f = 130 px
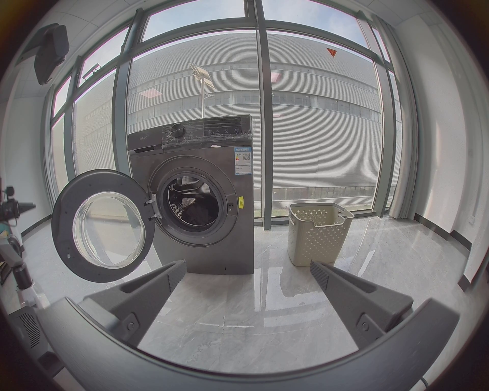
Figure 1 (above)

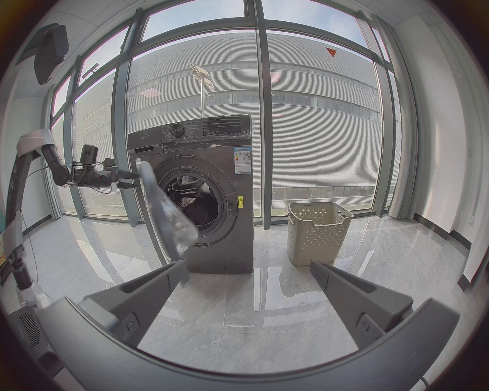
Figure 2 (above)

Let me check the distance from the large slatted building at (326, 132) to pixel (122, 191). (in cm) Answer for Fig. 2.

~210.8 centimeters

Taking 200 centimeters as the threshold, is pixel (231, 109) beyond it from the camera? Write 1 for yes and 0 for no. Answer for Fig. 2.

0

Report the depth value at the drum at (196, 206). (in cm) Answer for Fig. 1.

Close to 73.6 centimeters.

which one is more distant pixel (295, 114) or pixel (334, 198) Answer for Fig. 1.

My answer is pixel (334, 198).

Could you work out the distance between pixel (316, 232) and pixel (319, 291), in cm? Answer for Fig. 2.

~32.8 centimeters

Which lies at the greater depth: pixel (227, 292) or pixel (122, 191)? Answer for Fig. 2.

It would be pixel (122, 191).

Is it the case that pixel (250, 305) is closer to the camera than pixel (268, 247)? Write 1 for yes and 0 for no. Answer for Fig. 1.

1

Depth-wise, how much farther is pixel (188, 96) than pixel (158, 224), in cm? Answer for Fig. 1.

It's 35.4 centimeters deeper.

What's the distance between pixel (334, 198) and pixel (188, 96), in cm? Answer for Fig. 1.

Estimated: 171.7 centimeters.

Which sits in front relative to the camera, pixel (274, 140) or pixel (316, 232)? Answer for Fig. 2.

Pixel (316, 232), it seems.

